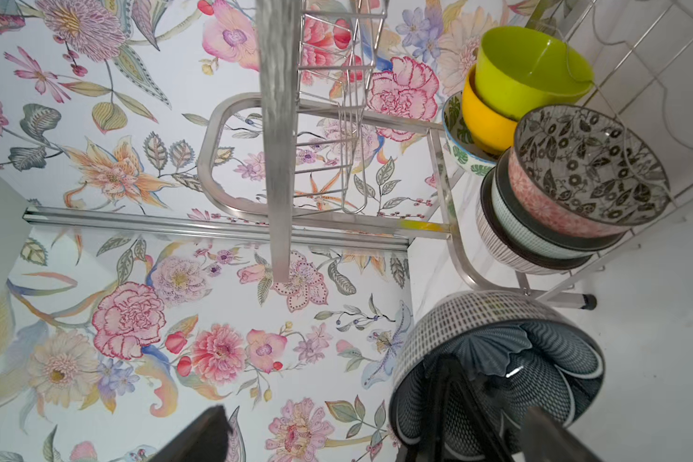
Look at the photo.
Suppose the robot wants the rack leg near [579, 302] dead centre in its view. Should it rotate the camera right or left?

right

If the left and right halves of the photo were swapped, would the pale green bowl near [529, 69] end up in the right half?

no

